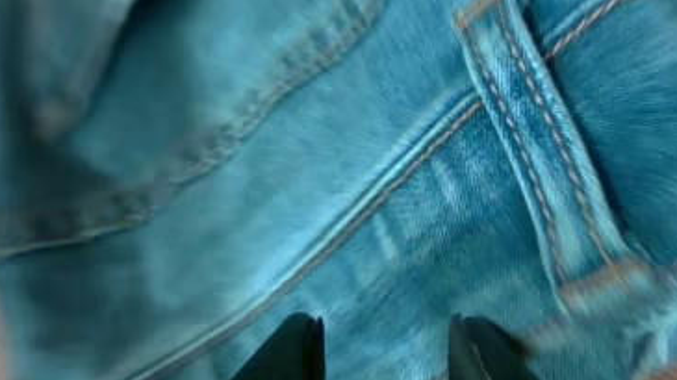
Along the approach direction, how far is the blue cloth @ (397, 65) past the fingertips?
around 0.089 metres

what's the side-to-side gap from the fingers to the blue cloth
0.003 metres right

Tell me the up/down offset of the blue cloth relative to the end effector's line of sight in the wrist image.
0.015 metres up

